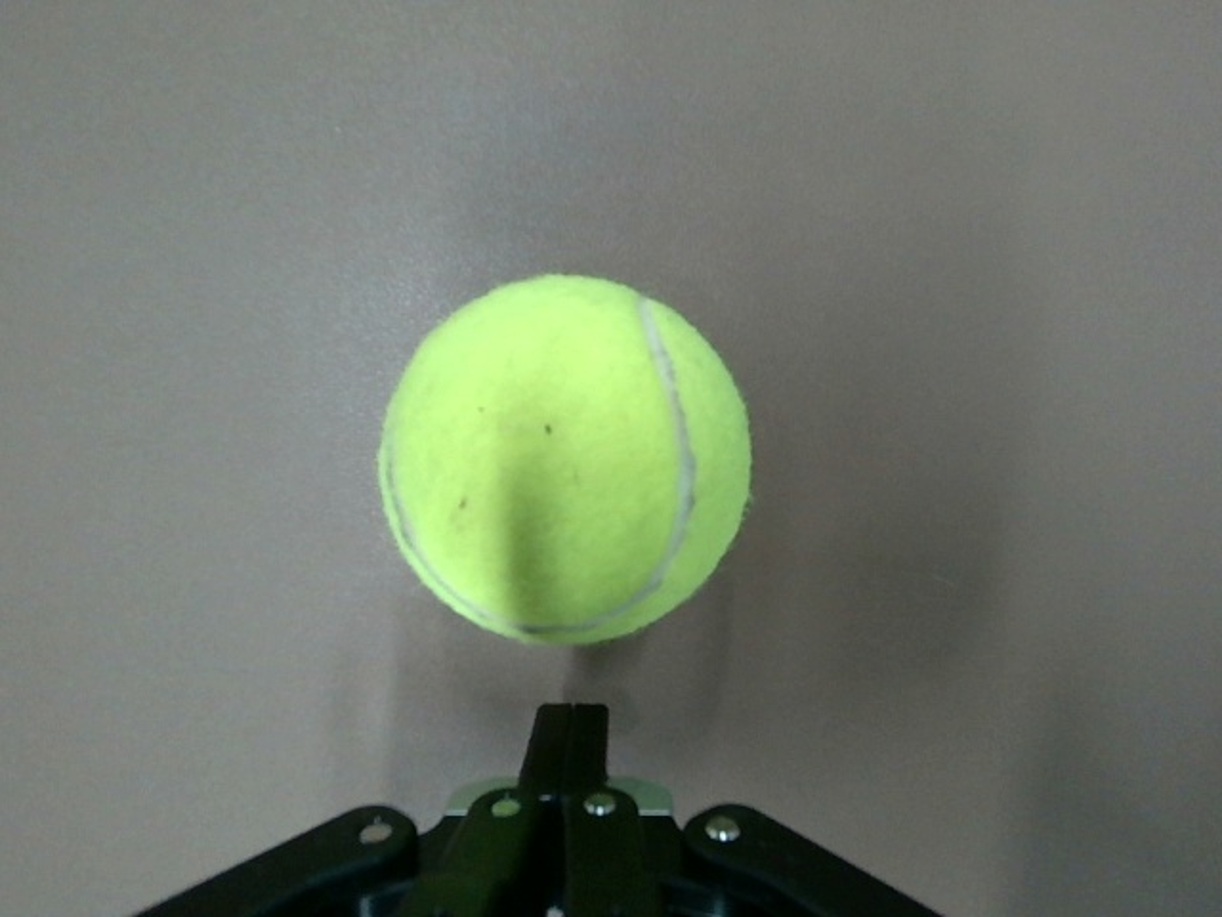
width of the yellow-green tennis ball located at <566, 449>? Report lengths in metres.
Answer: Approx. 0.059 metres
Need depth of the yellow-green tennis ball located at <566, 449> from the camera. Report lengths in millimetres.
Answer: Approx. 106 millimetres
